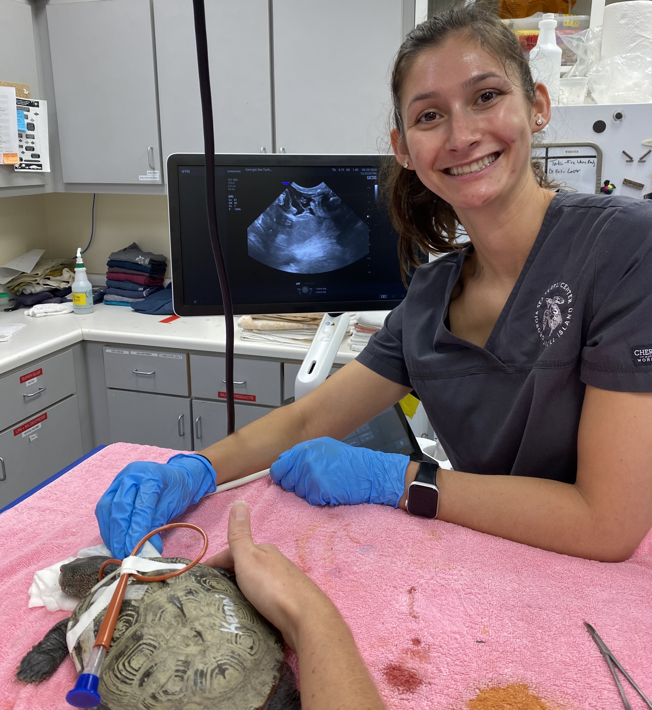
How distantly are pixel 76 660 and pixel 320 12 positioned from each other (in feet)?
8.13

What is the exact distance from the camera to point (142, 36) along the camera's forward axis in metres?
2.59

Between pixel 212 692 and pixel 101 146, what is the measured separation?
8.83 feet

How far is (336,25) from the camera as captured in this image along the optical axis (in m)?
2.42

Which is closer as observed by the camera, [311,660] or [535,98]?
[311,660]

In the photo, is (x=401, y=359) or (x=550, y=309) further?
(x=401, y=359)

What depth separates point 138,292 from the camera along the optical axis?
2.94 m

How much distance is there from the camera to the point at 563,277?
97cm

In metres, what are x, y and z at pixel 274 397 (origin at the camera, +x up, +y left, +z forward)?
(-0.17, 0.21, 2.39)

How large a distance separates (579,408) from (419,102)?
0.58 meters

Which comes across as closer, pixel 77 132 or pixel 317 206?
pixel 317 206

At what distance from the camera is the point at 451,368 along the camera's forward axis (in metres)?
1.09

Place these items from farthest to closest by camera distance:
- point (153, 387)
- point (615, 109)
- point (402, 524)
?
point (153, 387)
point (615, 109)
point (402, 524)

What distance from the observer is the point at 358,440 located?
149 centimetres

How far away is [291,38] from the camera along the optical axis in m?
2.46

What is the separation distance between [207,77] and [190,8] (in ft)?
7.36

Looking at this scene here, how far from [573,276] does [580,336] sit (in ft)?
0.32

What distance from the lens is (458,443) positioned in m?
1.14

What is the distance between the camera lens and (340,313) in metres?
1.59

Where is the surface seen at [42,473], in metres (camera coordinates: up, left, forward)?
(-0.50, 1.18, 2.49)

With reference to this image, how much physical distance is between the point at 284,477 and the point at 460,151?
0.64 metres

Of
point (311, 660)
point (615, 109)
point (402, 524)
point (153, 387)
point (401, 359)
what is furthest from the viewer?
point (153, 387)

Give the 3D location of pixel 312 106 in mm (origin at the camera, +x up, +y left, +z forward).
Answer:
(1048, 57, 2512)
